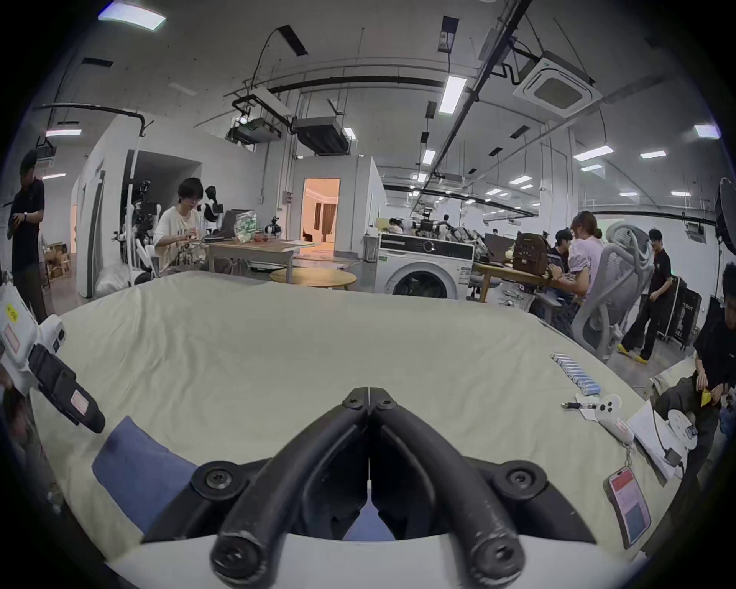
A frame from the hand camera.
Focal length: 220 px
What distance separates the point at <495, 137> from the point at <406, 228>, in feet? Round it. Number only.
23
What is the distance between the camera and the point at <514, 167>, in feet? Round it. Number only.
19
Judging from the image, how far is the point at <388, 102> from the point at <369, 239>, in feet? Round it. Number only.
15
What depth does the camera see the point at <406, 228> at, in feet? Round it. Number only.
8
